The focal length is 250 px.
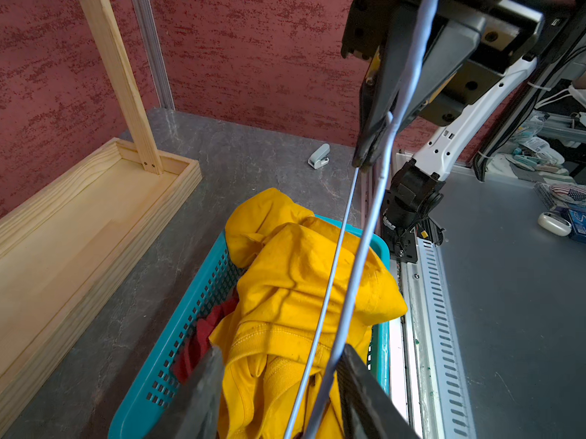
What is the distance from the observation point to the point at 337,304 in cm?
24.5

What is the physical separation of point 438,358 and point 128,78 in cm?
71.1

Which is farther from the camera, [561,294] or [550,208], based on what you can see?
[550,208]

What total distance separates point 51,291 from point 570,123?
5.487 ft

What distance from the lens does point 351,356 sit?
8.7 centimetres

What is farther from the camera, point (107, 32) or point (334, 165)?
point (334, 165)

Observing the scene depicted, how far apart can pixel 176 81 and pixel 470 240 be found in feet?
3.112

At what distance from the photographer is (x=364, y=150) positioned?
0.148m

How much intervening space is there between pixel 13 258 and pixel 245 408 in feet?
1.685

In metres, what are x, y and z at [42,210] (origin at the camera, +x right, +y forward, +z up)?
(-0.499, 0.463, 0.016)

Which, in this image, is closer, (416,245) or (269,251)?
(269,251)

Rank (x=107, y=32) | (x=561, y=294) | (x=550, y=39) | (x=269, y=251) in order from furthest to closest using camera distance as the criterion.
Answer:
1. (x=561, y=294)
2. (x=107, y=32)
3. (x=550, y=39)
4. (x=269, y=251)

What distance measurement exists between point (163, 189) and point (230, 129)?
30.6cm

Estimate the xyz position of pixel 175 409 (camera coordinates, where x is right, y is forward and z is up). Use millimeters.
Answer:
(-31, 64, -47)

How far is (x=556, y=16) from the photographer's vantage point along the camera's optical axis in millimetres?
338

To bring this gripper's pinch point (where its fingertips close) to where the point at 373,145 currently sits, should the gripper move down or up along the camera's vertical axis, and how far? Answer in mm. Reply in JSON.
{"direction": "up", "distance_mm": 91}

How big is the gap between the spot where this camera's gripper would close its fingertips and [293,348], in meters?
0.144

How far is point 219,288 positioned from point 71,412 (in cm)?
23.2

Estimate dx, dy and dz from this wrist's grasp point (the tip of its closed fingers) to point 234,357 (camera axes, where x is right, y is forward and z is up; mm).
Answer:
(-45, 113, -60)

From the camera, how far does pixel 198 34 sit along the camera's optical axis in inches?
27.21

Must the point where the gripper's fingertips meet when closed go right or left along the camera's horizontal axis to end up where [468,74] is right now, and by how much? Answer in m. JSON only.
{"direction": "right", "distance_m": 0.121}

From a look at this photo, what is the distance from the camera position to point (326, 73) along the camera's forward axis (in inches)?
27.41

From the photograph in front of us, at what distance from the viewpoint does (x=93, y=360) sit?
1.131 feet

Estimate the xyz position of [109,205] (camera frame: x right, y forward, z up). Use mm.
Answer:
(-402, 519, 29)

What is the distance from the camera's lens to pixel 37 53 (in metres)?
0.450

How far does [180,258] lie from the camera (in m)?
0.468

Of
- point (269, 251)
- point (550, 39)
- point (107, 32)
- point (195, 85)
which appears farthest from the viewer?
point (195, 85)
